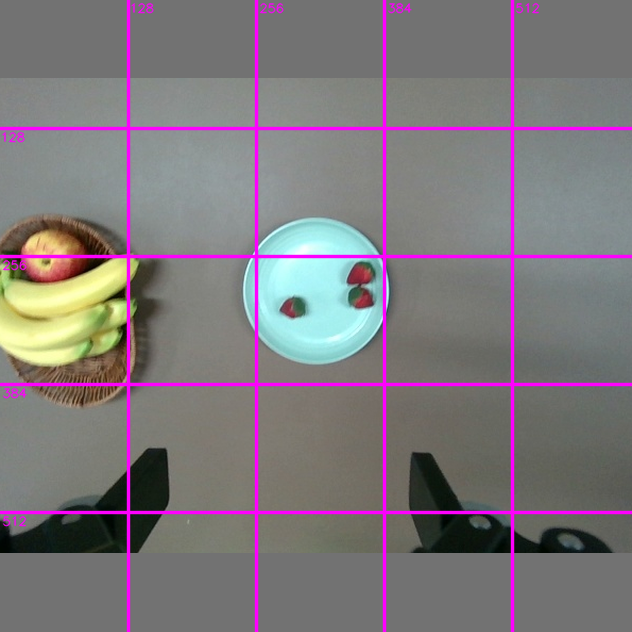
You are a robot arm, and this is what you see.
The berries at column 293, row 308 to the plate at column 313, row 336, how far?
about 6 cm

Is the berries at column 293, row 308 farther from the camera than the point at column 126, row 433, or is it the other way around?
the point at column 126, row 433

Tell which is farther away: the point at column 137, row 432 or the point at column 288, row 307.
the point at column 137, row 432

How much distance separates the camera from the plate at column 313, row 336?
about 59 cm

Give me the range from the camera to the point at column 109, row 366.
about 62 cm

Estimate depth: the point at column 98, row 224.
about 58 cm

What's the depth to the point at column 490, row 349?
about 59 cm

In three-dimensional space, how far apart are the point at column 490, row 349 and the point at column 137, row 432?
about 55 cm

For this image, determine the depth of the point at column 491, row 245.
about 56 cm

